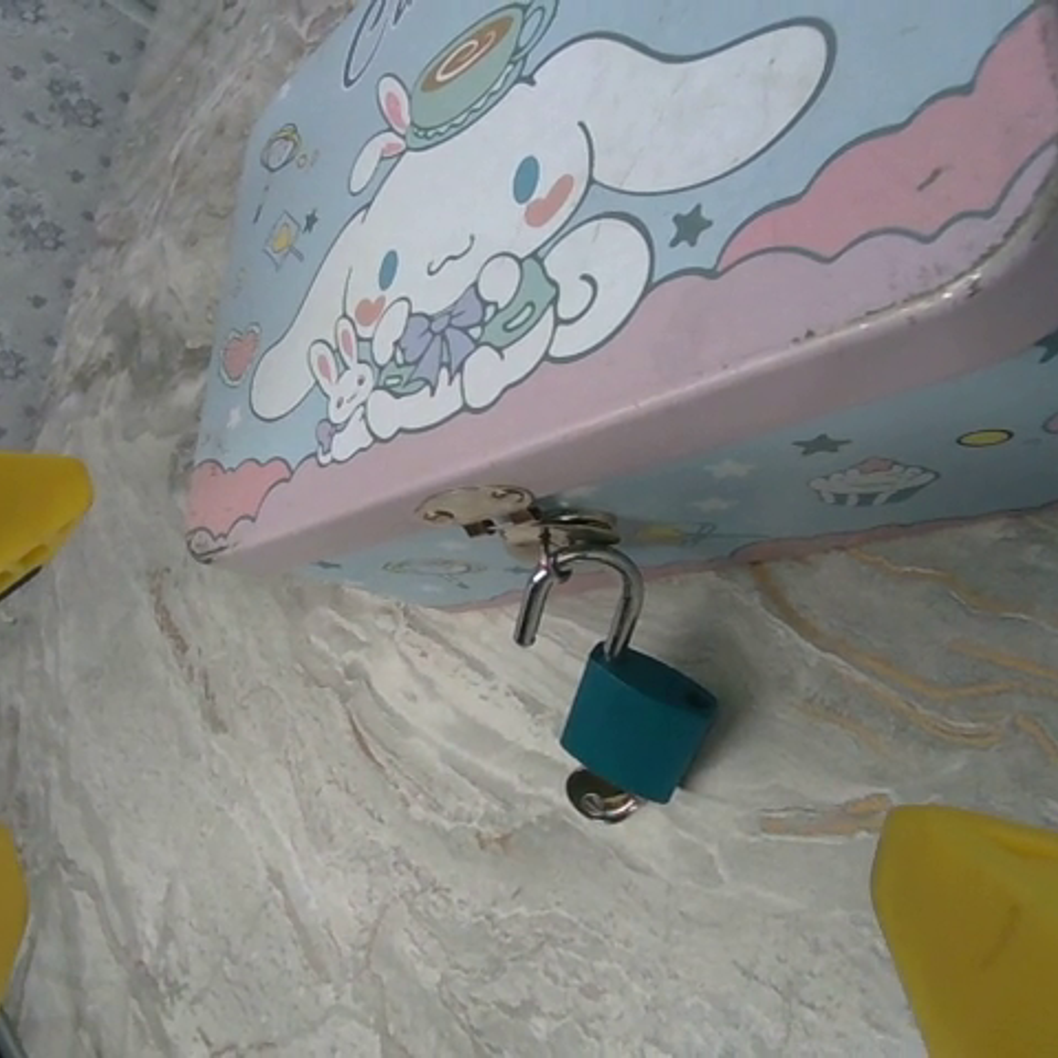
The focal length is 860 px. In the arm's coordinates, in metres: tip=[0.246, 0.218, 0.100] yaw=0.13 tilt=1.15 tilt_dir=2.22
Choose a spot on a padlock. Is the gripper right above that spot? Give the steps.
Padlock: pixel (640, 721)
Where the gripper would land: (834, 886)
Offset right in the image: about -0.019 m
Offset up in the image: about 0.029 m
Image right, in the arm's axes = (cos(yaw), sin(yaw)) = (cos(0.13), sin(0.13)) = (0.992, 0.130)
Image up, in the arm's axes = (-sin(yaw), cos(yaw)) = (-0.130, 0.992)
Move = offset right * image right + offset up * image up = -0.019 * (0.992, 0.130) + 0.029 * (-0.130, 0.992) = (-0.023, 0.026) m
New position = tip + move = (0.246, 0.218) + (-0.023, 0.026) = (0.223, 0.244) m
Distance to move = sqrt((-0.023)^2 + 0.026^2) = 0.035 m
Lined up (within 0.02 m)? 0.035 >= 0.02, so no
